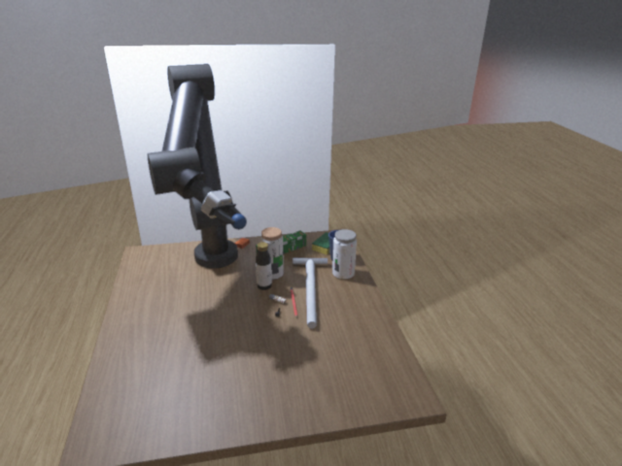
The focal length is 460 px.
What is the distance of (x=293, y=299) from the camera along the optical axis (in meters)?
1.33

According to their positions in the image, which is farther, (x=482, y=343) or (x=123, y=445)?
(x=482, y=343)

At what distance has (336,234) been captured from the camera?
4.551ft

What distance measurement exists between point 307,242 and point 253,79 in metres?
0.64

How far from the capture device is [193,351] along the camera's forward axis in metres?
1.15

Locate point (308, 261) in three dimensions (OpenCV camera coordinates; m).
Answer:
(-0.008, 0.091, 1.475)

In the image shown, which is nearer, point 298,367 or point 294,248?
point 298,367

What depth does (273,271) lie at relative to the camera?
1406 millimetres

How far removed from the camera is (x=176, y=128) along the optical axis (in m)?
1.22

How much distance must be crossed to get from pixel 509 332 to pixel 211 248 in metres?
1.93

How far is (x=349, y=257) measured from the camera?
1.39 m

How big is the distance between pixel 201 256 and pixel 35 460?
124.3cm

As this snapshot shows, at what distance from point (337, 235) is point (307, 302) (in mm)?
224

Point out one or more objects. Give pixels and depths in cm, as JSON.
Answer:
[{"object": "jar", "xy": [274, 249], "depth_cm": 137.1}, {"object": "sponge", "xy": [322, 244], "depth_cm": 156.2}, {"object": "bottle", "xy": [263, 267], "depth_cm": 133.9}]

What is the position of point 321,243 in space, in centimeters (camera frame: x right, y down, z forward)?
(3.4, 3.4, 156.8)

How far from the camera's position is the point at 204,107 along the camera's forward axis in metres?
1.36

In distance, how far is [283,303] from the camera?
1315mm

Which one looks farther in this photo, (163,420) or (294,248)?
(294,248)
